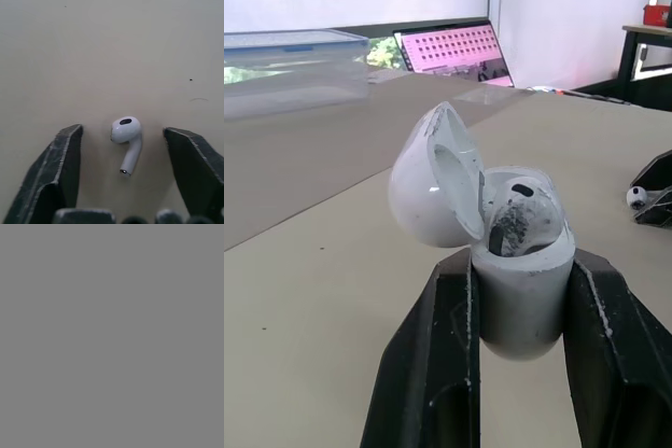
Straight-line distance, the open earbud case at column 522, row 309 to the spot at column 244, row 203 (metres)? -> around 0.265 meters
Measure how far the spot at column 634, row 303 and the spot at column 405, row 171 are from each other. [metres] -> around 0.045 meters
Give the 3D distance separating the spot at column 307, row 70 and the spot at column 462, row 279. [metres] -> around 0.474 meters
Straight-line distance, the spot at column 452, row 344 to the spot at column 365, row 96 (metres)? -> around 0.525 meters
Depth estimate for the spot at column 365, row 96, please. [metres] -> around 0.546 meters
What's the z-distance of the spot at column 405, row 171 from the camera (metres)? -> around 0.072 meters
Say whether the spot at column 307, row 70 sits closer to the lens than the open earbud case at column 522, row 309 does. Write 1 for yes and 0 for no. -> 0
